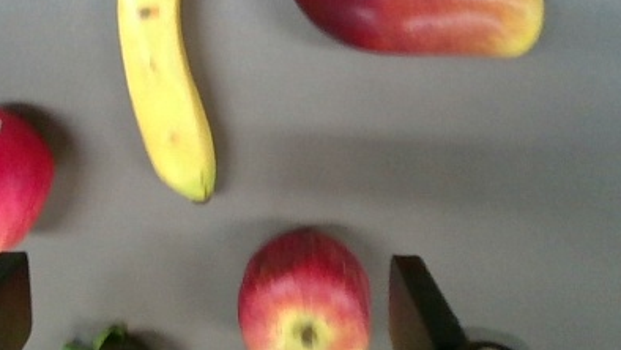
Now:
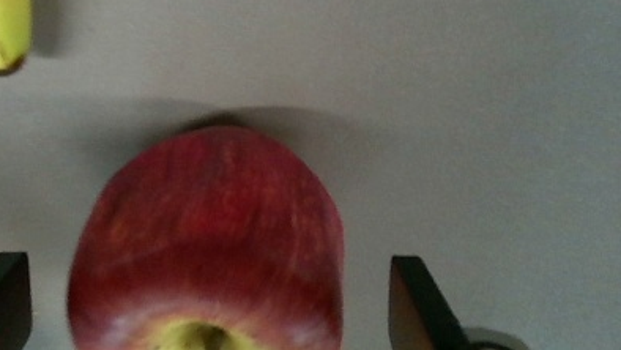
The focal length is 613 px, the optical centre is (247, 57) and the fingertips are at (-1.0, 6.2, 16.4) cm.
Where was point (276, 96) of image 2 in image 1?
[329, 217]
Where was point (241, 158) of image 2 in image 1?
[318, 241]
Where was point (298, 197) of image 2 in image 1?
[346, 263]
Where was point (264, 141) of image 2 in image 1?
[326, 238]
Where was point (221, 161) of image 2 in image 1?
[309, 242]
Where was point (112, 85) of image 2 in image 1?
[250, 210]
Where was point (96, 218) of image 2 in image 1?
[250, 272]
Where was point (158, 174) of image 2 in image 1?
[278, 248]
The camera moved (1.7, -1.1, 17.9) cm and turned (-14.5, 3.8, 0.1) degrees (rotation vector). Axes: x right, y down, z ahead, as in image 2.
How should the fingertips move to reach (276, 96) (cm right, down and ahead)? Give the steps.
In image 1: (329, 217)
Lens distortion: small
Corrected for the turn = (329, 217) rotated by (14.5, -3.8, -0.1) degrees = (286, 58)
Shift in y = 58 − 96 = -38 px
Pixels from centre = 58 − 57 = 1 px
Depth = (focal length × move down − pixels from centre × move ahead) ÷ shift = (613 × (-1.1) − 1 × 17.9) ÷ (-38) = (-674.3 − 17.9) ÷ (-38) = -692.2 ÷ (-38) = 18.2 cm
Right of the camera = (x − centre x) × depth ÷ focal length = (276 − 247) × 18.2 ÷ 613 = 0.9 cm
Down from the camera = (y − centre y) × depth ÷ focal length = (96 − 57) × 18.2 ÷ 613 = 1.2 cm
From the fingertips = (right, down, depth) − fingertips = (0.9, 1.2, 18.2) − (-1.0, 6.2, 16.4) = (1.9, -5.0, 1.8) cm
If I closed now, would that point be between the fingertips? no
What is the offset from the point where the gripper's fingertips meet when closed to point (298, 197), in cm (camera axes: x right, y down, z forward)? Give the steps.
In image 1: (346, 263)
Lens distortion: small
Corrected for the turn = (346, 263) rotated by (14.5, -3.8, -0.1) degrees = (301, 100)
Shift in y = 100 − 197 = -97 px
Pixels from centre = 100 − 57 = 43 px
Depth = (focal length × move down − pixels from centre × move ahead) ÷ shift = (613 × (-1.1) − 43 × 17.9) ÷ (-97) = (-674.3 − 769.7) ÷ (-97) = -1444 ÷ (-97) = 14.9 cm
Right of the camera = (x − centre x) × depth ÷ focal length = (298 − 247) × 14.9 ÷ 613 = 1.2 cm
Down from the camera = (y − centre y) × depth ÷ focal length = (197 − 57) × 14.9 ÷ 613 = 3.4 cm
From the fingertips = (right, down, depth) − fingertips = (1.2, 3.4, 14.9) − (-1.0, 6.2, 16.4) = (2.2, -2.8, -1.5) cm
If I closed now, would that point be between the fingertips? no
